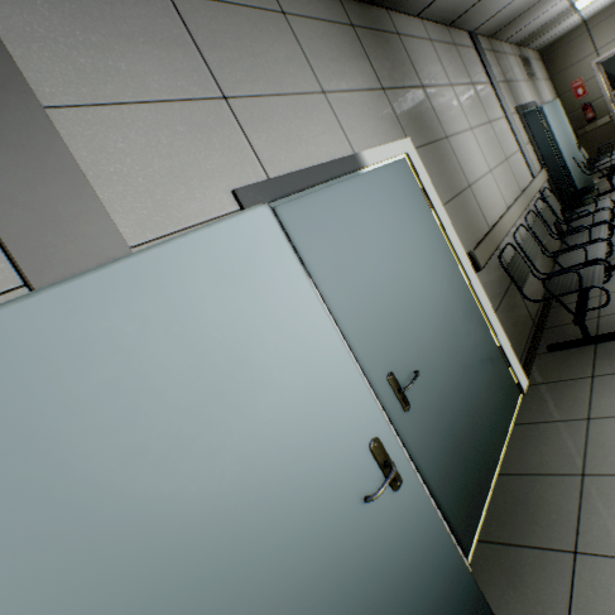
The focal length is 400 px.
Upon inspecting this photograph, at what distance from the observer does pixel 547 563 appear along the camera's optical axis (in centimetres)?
187

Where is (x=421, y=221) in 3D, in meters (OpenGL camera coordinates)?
(0.80, 0.60, -2.76)

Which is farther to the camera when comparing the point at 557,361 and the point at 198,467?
the point at 557,361

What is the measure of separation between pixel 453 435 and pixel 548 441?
77 centimetres

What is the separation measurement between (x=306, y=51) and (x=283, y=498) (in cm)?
240

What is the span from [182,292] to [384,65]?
2811 millimetres

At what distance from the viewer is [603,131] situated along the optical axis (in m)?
9.40

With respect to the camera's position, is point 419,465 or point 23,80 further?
point 419,465

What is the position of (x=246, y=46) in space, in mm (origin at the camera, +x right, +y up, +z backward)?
(-298, 1310, -2027)

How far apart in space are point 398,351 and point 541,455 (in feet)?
4.08

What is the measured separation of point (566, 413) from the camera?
2.70m

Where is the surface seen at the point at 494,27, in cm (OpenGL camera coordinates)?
(266, 398, -556)

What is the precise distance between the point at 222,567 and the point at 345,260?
1409mm

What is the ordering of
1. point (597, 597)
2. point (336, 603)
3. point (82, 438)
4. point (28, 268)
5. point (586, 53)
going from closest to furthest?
point (82, 438) < point (28, 268) < point (336, 603) < point (597, 597) < point (586, 53)

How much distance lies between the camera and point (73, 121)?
1.34 meters

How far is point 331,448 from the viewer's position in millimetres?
1418

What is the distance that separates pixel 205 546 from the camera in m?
1.09

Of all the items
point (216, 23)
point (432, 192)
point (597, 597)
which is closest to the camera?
point (597, 597)

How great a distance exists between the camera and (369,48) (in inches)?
118

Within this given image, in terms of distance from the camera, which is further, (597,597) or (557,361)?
(557,361)

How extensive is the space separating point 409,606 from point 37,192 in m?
1.84

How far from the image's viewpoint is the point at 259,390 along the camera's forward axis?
1298 millimetres

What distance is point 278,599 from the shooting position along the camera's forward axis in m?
1.18
